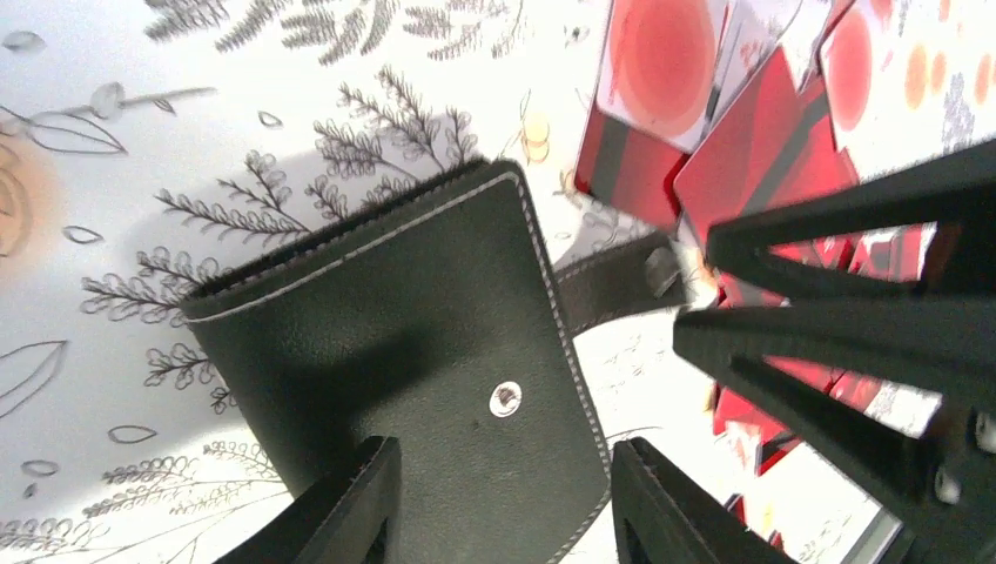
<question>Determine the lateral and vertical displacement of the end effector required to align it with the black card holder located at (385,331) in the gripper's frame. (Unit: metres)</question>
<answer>left 0.025, up 0.018</answer>
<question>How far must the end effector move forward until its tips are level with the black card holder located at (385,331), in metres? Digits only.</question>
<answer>0.017</answer>
